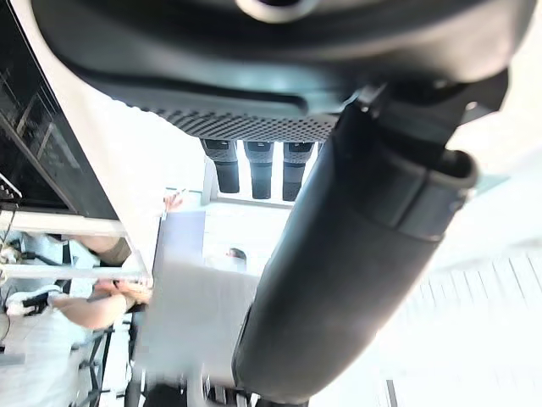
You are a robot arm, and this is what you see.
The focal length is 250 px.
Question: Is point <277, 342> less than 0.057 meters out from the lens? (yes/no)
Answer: no

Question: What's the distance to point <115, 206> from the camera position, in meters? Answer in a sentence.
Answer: The camera is separated from point <115, 206> by 0.530 meters.

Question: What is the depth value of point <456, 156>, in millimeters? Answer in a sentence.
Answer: Along the camera's viewing axis, point <456, 156> is 52 millimeters out.

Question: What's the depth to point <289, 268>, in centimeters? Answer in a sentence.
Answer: The depth of point <289, 268> is 7.1 centimeters.

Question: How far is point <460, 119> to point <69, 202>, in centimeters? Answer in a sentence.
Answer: The segment joining point <460, 119> and point <69, 202> has a length of 73.3 centimeters.

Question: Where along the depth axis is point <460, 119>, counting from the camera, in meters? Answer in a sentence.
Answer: Looking through the camera, point <460, 119> is about 0.050 meters away.

